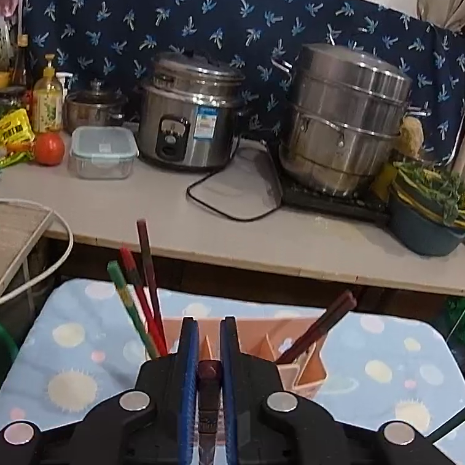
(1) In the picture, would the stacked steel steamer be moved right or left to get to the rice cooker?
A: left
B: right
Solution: A
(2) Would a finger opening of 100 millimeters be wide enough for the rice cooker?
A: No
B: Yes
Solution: A
